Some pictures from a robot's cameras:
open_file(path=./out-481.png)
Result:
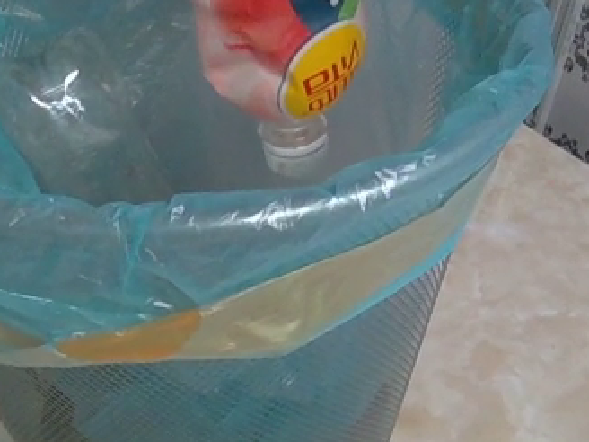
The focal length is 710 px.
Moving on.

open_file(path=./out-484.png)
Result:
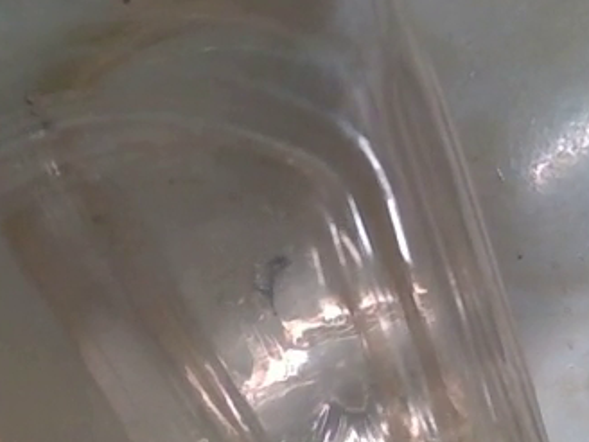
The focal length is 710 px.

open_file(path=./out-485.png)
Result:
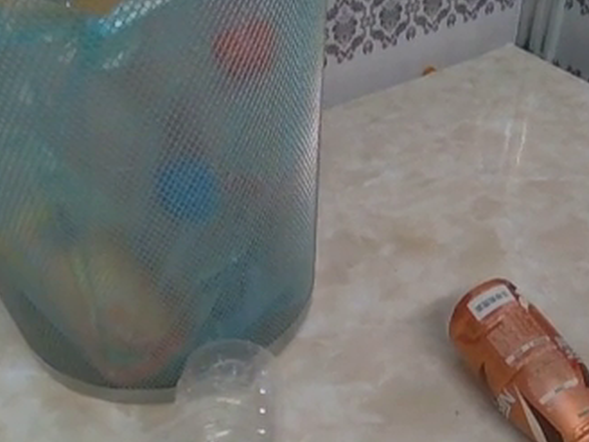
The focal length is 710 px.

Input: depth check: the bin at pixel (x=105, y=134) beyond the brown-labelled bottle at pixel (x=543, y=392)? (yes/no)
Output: no
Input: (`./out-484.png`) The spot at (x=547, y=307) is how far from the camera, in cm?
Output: Its depth is about 11.7 cm.
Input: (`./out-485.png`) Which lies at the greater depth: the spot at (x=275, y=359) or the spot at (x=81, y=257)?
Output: The spot at (x=275, y=359) is farther.
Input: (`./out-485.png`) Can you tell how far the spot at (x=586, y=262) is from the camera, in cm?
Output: I'd say 54.4 cm.
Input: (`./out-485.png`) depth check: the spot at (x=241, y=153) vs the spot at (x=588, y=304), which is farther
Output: Probably the spot at (x=588, y=304).
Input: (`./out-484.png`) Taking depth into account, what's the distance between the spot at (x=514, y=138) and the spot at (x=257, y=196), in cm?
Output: Around 4.0 cm.
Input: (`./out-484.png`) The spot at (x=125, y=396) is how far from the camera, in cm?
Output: Around 12.2 cm.
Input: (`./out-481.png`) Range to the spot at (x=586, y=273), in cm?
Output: Estimated at 55.8 cm.
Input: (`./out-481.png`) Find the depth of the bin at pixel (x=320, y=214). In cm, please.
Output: Around 17.7 cm.
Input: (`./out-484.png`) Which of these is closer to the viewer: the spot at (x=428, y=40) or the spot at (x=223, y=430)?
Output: That would be the spot at (x=428, y=40).
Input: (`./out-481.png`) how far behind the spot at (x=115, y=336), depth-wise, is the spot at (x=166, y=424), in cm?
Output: Estimated 7.9 cm.
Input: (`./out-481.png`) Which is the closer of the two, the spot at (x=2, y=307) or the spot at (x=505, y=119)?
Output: The nearer one is the spot at (x=2, y=307).
